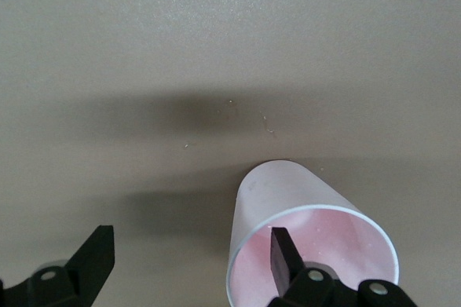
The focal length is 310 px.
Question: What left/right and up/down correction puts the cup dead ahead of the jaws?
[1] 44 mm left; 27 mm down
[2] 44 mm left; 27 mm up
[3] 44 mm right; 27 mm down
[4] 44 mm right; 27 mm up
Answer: [4]

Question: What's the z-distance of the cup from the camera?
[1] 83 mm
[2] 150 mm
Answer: [2]

